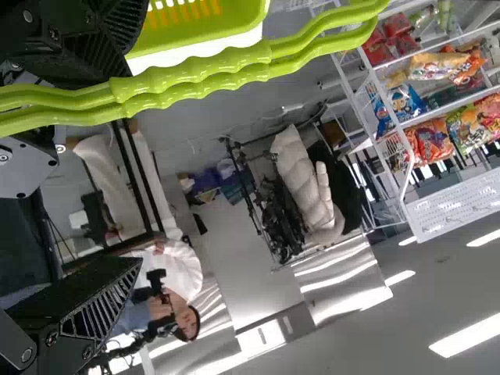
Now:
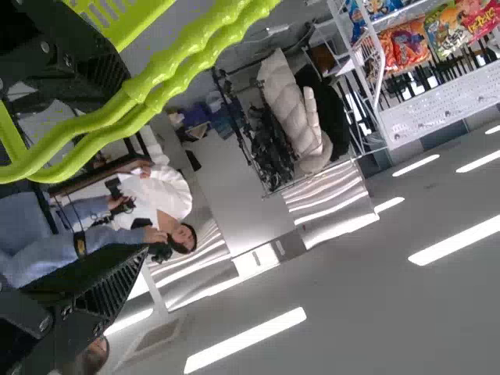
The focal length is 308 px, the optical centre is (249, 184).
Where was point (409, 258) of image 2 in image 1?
[431, 347]
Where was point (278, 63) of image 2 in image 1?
[291, 138]
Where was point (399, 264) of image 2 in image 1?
[420, 352]
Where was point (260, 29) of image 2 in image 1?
[276, 107]
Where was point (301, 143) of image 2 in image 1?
[312, 215]
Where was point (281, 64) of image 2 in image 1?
[294, 139]
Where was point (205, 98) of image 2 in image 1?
[217, 165]
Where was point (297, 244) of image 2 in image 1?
[305, 319]
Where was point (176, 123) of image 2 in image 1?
[187, 188]
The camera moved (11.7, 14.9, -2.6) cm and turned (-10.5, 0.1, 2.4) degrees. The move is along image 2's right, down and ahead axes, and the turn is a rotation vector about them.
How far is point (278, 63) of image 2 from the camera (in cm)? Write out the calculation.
In image 1: (291, 138)
Lens distortion: small
Corrected for the turn = (291, 138) rotated by (10.5, -0.1, -2.4) degrees = (289, 76)
Parallax in y = 76 - 63 = 13 px
Pixels from centre = 76 - 184 = -108 px
Depth = (focal length * move down - pixels from centre * move ahead) / parallax = (308 * 14.9 - (-108) * (-2.6)) / 13 = (4589.2 - 280.8) / 13 = 4308.4 / 13 = 331.4 cm
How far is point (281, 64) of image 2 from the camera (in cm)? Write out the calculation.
In image 1: (294, 139)
Lens distortion: small
Corrected for the turn = (294, 139) rotated by (10.5, -0.1, -2.4) degrees = (292, 77)
Parallax in y = 77 - 64 = 13 px
Pixels from centre = 77 - 184 = -107 px
Depth = (focal length * move down - pixels from centre * move ahead) / parallax = (308 * 14.9 - (-107) * (-2.6)) / 13 = (4589.2 - 278.2) / 13 = 4311 / 13 = 331.6 cm
